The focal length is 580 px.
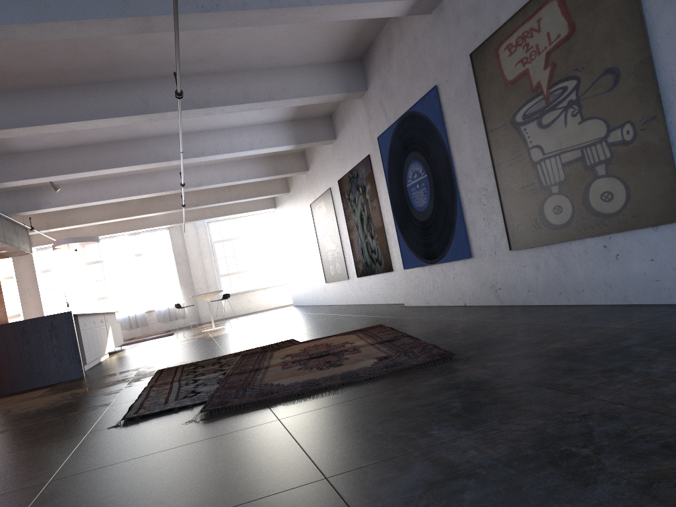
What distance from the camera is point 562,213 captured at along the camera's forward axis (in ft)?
17.1

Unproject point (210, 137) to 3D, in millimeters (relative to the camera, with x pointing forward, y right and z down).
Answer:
(11337, -2950, -2495)

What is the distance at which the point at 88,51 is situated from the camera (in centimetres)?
710

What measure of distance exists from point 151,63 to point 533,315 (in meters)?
5.97

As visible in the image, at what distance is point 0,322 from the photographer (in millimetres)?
12897

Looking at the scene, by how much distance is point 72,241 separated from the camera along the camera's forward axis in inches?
528

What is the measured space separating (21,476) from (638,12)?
470 centimetres

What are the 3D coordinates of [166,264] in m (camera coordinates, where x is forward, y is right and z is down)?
(21.80, -7.32, -0.07)

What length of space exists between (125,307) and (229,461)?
2038cm

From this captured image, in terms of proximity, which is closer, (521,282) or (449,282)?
(521,282)

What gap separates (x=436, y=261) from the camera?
7961 millimetres

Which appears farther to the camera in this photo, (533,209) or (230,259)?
(230,259)

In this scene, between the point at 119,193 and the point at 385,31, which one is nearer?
the point at 385,31

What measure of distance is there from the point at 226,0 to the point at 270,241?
17700 millimetres

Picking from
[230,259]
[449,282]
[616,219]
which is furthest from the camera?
[230,259]

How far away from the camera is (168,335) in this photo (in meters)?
17.0

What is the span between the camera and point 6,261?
13672 mm

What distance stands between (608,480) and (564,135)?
13.0 ft

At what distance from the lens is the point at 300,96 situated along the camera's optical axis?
351 inches

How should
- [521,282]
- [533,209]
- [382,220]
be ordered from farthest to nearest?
1. [382,220]
2. [521,282]
3. [533,209]

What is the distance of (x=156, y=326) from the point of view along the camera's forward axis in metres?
21.5

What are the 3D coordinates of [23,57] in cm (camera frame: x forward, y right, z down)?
(692, -402, -248)

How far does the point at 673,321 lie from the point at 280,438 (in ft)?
8.11
